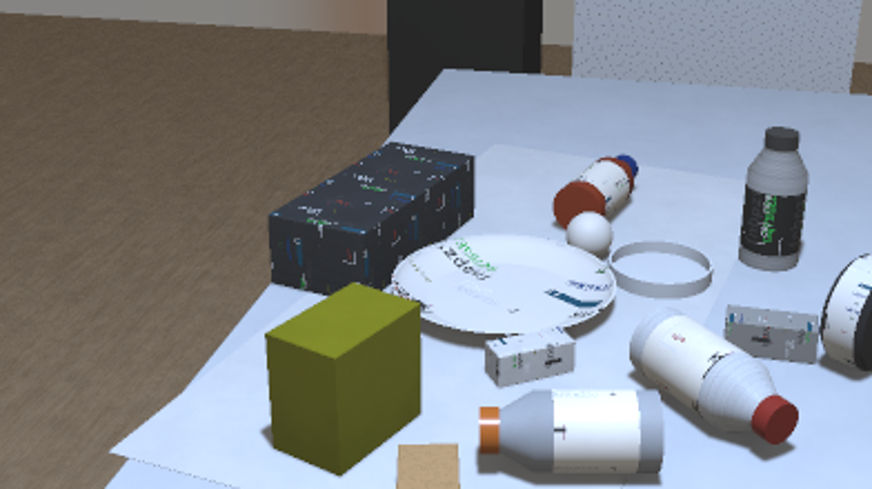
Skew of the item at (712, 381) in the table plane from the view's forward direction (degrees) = 28
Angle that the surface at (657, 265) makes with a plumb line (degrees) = 90
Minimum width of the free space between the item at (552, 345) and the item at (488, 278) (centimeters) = 1
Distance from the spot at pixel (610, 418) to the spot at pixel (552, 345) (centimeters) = 13
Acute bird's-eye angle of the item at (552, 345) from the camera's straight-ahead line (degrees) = 69
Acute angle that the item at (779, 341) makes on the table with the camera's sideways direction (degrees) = 16
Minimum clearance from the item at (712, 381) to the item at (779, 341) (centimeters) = 4
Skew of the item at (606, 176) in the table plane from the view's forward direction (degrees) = 29
